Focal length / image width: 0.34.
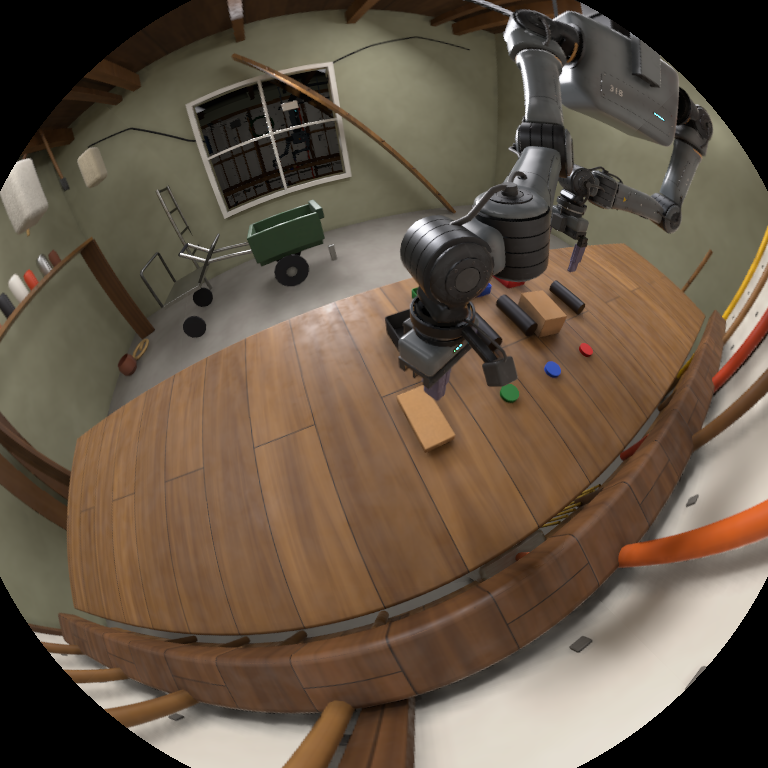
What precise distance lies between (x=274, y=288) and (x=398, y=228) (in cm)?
167.4

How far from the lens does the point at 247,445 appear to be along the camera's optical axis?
47.2 centimetres

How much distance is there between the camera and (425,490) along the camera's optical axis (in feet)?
1.30

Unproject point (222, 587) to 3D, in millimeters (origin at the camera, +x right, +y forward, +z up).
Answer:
(-296, 303, -373)

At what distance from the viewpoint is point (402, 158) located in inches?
88.05

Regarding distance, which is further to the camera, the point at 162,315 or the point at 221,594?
the point at 162,315

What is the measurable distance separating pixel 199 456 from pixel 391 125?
3.73 meters

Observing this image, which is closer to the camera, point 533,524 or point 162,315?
point 533,524

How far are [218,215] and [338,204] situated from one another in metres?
1.52

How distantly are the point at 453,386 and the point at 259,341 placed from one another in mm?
516

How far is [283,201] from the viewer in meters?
2.43

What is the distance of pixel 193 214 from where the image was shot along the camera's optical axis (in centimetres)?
199.8

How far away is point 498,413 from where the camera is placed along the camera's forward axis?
0.46 metres

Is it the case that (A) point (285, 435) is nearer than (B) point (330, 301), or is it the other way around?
(A) point (285, 435)

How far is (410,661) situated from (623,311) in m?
1.08

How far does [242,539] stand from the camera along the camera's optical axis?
1.186 feet

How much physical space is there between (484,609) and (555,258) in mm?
1126

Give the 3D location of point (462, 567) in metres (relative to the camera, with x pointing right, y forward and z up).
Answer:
(0.121, 0.317, -0.283)

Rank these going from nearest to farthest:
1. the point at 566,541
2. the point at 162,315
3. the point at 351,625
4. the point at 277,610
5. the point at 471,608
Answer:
the point at 471,608 < the point at 566,541 < the point at 277,610 < the point at 351,625 < the point at 162,315

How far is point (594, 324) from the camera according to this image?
57.6cm

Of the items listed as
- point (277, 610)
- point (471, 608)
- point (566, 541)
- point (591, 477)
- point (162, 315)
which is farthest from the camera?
point (162, 315)

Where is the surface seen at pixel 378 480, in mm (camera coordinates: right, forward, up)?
(-9, 415, -162)

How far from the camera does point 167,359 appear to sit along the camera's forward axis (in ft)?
6.22
